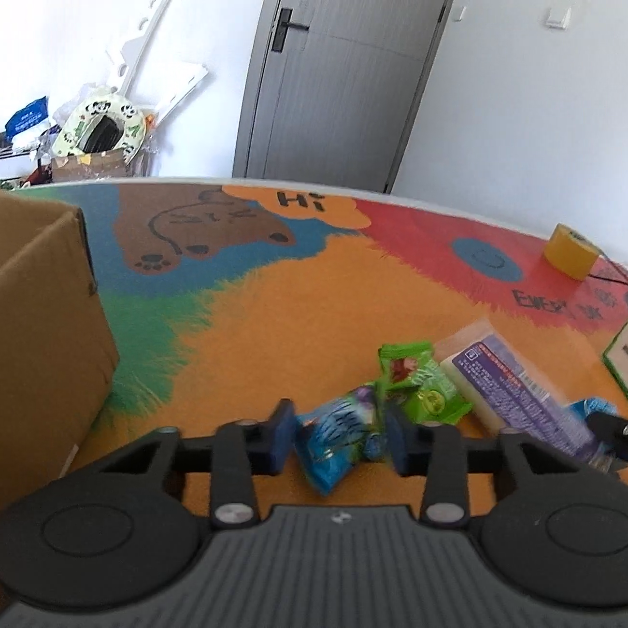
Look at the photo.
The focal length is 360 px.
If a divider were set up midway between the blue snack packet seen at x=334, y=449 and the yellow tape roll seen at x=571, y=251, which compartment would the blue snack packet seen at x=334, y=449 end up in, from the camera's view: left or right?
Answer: Left
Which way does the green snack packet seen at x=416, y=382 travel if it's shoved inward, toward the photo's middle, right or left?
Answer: Left
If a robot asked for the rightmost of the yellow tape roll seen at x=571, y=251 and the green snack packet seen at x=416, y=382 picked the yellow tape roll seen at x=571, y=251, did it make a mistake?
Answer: No
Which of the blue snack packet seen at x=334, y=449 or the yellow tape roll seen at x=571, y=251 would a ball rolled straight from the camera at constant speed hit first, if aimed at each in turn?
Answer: The blue snack packet
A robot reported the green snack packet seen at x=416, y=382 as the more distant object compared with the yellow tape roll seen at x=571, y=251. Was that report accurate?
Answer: No
